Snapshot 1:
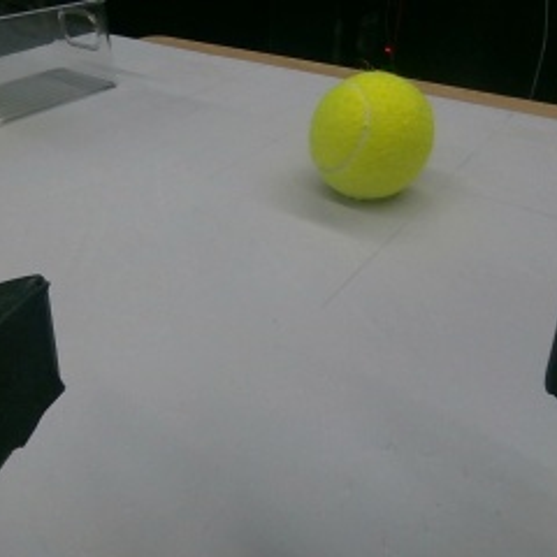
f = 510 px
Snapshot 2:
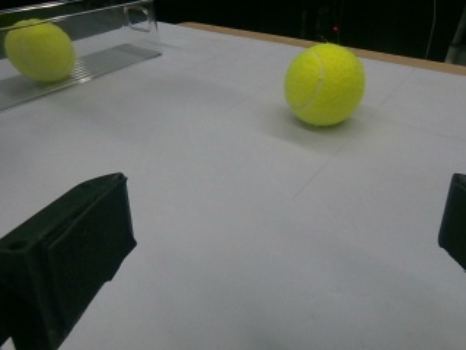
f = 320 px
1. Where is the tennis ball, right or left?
right
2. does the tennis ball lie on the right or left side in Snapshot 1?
right
